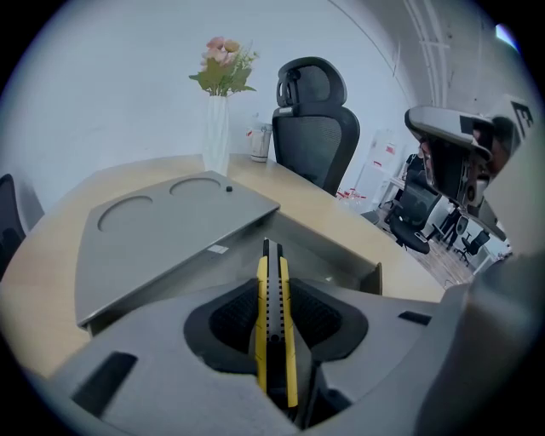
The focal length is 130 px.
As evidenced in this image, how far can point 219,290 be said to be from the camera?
0.231ft

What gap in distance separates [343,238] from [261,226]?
0.497 feet

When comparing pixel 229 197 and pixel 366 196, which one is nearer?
pixel 229 197

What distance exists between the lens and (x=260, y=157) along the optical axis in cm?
55.6

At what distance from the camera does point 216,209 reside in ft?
0.49

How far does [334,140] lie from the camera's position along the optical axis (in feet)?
1.01

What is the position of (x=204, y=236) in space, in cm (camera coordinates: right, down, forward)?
(-6.4, 2.0, 11.5)

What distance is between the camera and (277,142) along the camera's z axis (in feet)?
1.98

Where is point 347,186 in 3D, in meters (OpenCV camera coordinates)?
(0.857, -0.326, 1.305)

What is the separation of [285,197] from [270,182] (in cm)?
9.0

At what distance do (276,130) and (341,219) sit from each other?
53.9 centimetres

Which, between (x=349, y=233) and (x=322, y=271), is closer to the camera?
(x=322, y=271)

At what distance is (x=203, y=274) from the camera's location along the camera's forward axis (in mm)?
125

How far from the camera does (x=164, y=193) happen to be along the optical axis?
0.16 meters

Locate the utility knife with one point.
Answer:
(271, 315)

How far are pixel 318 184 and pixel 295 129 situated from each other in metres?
0.23

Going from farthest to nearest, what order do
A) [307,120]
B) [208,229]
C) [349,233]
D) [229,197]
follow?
[307,120], [349,233], [229,197], [208,229]

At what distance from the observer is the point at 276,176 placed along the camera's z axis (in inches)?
17.10
